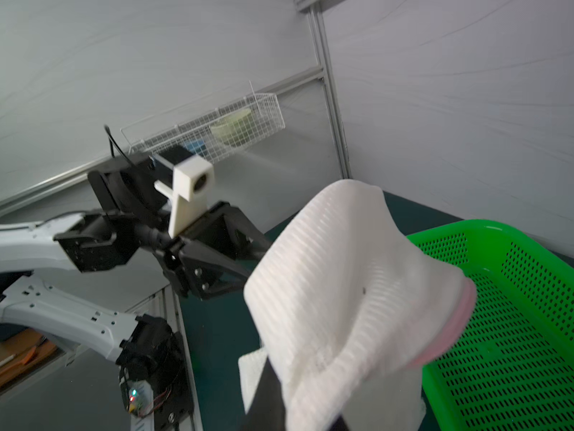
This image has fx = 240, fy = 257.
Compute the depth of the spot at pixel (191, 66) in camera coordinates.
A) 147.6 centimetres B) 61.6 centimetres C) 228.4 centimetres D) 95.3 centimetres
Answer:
B
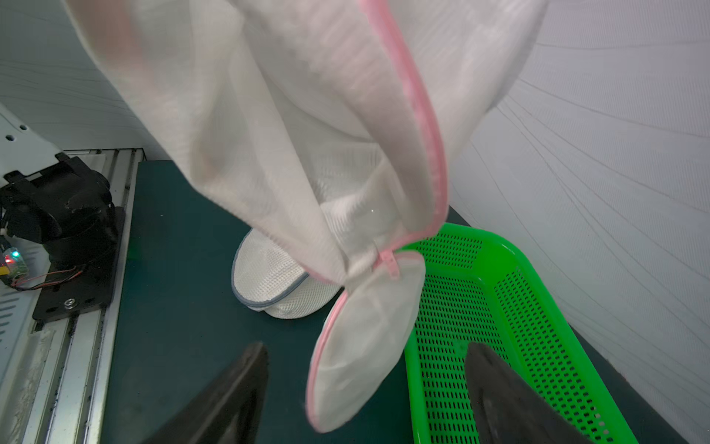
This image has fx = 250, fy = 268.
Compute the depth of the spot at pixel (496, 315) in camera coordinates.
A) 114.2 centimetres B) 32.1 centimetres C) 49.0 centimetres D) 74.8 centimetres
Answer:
C
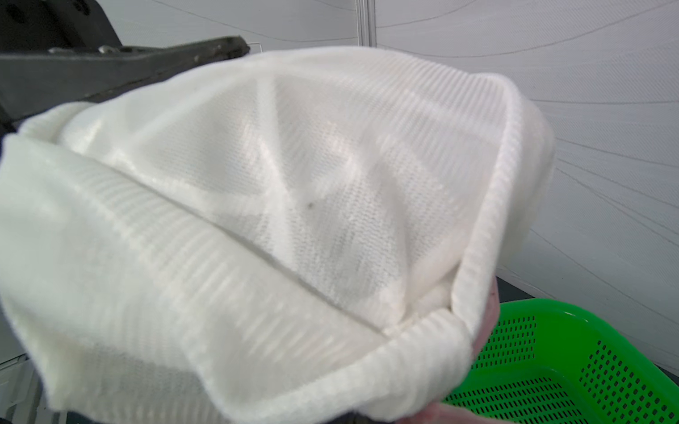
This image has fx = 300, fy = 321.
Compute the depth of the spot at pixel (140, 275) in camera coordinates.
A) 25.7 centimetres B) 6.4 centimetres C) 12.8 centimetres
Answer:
B
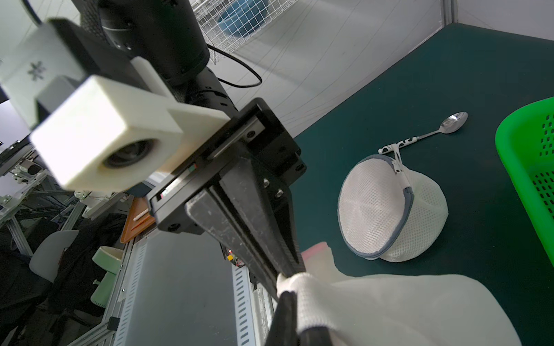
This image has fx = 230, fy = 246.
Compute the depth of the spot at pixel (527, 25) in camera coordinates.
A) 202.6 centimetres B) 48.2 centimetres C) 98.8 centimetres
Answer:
B
